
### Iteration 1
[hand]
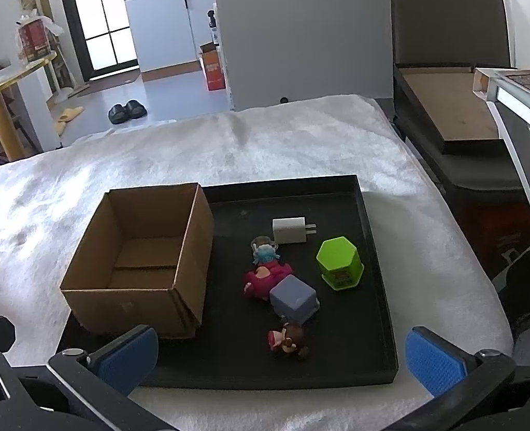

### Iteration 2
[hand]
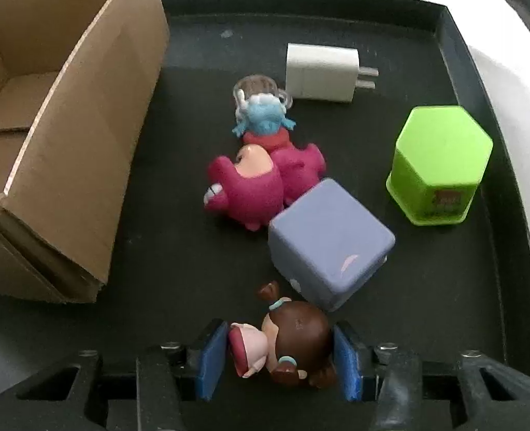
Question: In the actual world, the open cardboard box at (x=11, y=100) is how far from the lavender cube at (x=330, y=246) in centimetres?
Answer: Approximately 26.9 cm

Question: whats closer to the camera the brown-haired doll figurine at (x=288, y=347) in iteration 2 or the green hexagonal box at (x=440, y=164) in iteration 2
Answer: The brown-haired doll figurine

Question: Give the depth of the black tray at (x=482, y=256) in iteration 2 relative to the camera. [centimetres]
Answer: Approximately 18.9 cm

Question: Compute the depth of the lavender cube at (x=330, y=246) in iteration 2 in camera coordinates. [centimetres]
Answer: Approximately 15.1 cm

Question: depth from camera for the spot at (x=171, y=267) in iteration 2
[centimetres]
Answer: Approximately 18.9 cm

